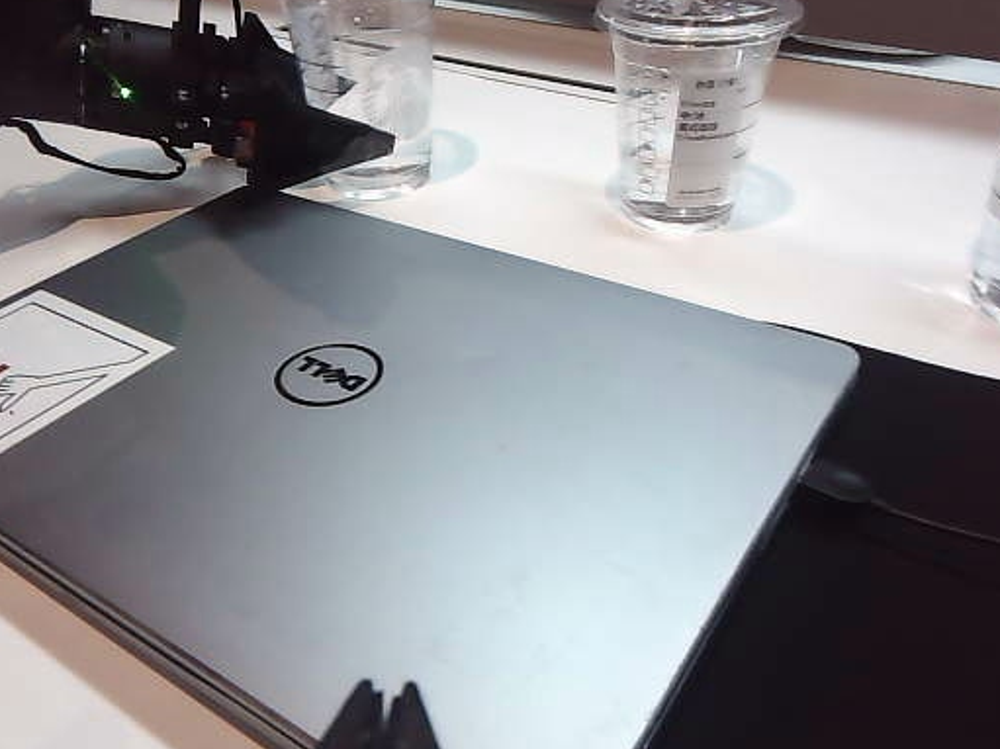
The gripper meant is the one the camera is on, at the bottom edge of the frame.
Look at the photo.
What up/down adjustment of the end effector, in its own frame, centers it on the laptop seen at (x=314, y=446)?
down by 9.5cm
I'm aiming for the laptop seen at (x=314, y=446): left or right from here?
left
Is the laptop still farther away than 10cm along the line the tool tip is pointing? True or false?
true
